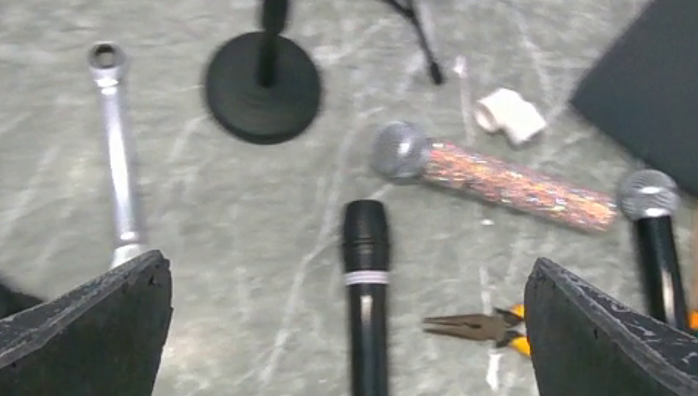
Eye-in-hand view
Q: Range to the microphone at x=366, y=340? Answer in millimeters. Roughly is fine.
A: 512
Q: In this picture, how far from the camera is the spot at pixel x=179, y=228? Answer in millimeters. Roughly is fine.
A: 541
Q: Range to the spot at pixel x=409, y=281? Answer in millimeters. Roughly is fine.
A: 564
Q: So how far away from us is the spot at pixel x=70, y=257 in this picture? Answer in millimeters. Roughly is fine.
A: 517
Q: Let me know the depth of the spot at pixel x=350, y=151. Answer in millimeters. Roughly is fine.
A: 593
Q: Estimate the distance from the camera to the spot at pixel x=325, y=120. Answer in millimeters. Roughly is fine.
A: 597
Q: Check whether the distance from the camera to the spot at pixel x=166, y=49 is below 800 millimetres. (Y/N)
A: Y
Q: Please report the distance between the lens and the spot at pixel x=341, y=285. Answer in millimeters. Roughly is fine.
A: 551
